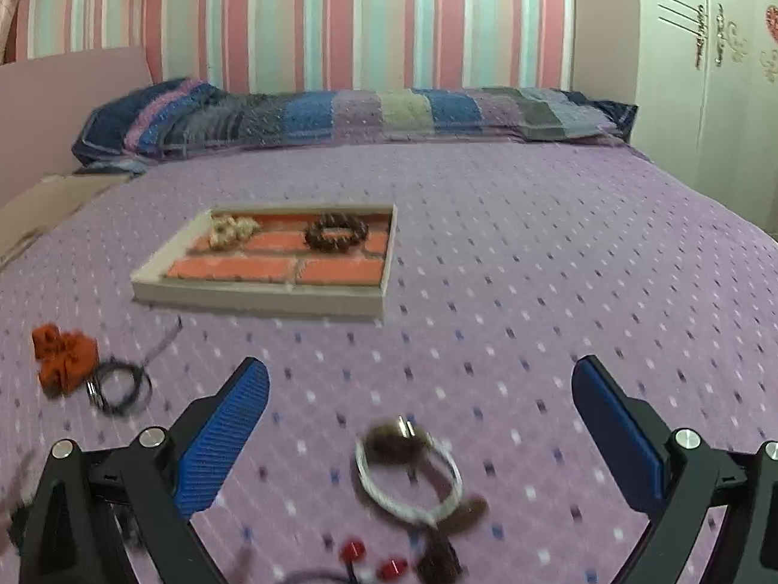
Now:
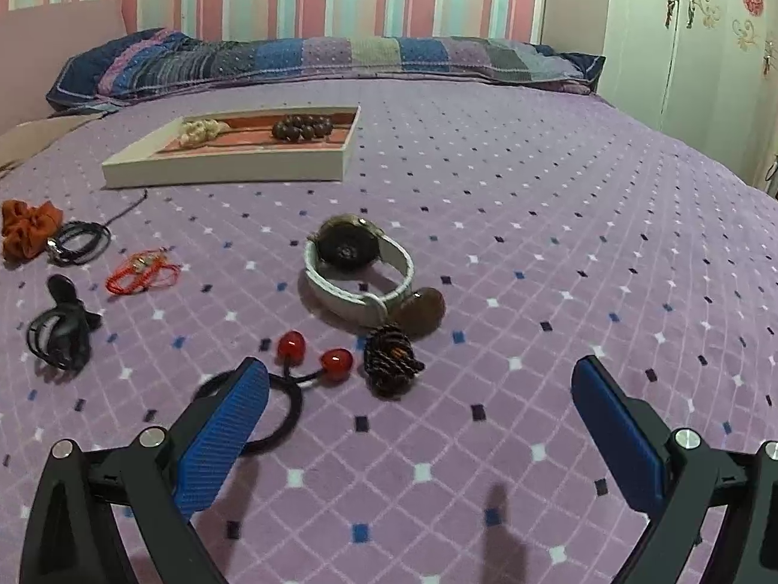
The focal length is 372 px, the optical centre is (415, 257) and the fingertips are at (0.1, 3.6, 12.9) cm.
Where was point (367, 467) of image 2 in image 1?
out of view
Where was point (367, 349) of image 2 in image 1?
[420, 557]
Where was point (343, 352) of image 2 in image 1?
[399, 562]
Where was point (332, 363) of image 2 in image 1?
[391, 571]
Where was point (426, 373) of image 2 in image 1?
[469, 569]
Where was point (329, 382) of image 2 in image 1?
[387, 580]
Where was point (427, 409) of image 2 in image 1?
out of view
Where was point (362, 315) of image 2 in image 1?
[414, 522]
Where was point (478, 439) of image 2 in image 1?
out of view
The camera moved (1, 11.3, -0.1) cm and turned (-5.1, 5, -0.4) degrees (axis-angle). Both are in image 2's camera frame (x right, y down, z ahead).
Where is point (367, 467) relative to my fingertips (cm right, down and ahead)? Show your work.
Same point in image 1: out of view, so can't triangulate
Estimated depth ≈ 13.7 cm
Right of the camera ≈ -2.0 cm
Down from the camera ≈ 8.9 cm
From the fingertips = (right, down, depth) - fingertips = (-2.0, 8.9, 13.7) - (0.1, 3.6, 12.9) = (-2.1, 5.3, 0.8) cm
Between the fingers? no
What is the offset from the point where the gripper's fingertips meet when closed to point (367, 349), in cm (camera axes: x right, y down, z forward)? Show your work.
Same point in image 1: (420, 557)
Lens distortion: too large to triangulate
Estimated depth ≈ 17.5 cm
Right of the camera ≈ -2.3 cm
Down from the camera ≈ 4.5 cm
From the fingertips = (right, down, depth) - fingertips = (-2.3, 4.5, 17.5) - (0.1, 3.6, 12.9) = (-2.4, 0.9, 4.6) cm
Between the fingers? no
